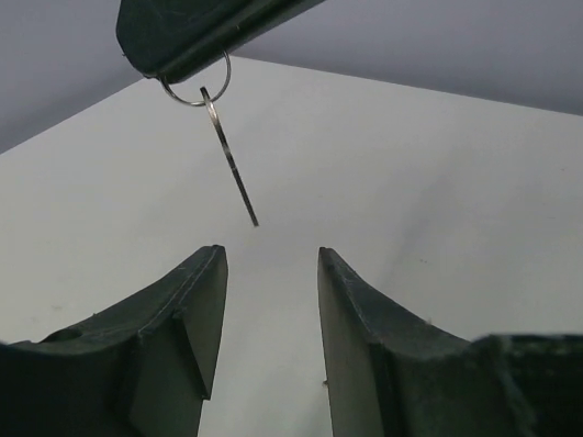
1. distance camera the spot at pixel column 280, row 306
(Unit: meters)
0.313 m, roughly.
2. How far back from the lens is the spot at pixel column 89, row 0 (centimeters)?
The camera is 57.9 cm from the spot at pixel column 89, row 0.
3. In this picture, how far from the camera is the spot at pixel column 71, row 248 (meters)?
About 0.370 m.
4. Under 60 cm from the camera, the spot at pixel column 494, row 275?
yes
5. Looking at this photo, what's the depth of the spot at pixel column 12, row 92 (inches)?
20.8 in from the camera.
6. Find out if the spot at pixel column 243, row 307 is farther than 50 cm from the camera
no
